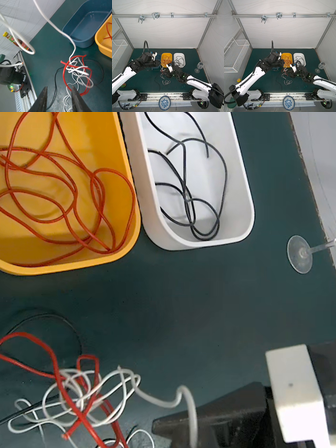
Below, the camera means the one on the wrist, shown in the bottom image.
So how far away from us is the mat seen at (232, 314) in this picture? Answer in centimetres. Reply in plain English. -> In camera coordinates, the mat seen at (232, 314) has a depth of 48.5 centimetres.
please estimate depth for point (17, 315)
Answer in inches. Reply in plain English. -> From where the picture was taken, point (17, 315) is about 13.5 inches away.
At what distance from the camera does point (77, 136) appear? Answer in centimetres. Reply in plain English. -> Looking through the camera, point (77, 136) is about 40.6 centimetres away.
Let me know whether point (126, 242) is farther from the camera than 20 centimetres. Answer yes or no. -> Yes.
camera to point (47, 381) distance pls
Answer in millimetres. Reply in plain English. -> Along the camera's viewing axis, point (47, 381) is 348 millimetres out.
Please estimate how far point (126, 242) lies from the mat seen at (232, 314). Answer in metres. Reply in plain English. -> The 3D distance between point (126, 242) and the mat seen at (232, 314) comes to 0.211 metres.
